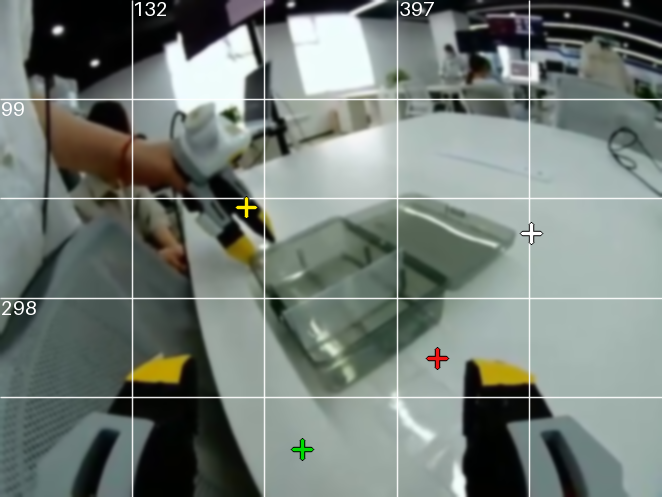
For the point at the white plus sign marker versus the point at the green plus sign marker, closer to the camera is the point at the green plus sign marker.
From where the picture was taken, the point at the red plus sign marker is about 18.6 centimetres away.
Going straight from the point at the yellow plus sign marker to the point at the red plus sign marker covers 29.1 centimetres.
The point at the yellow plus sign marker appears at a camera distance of 35.4 centimetres.
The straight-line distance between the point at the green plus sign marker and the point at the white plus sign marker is 33.0 centimetres.
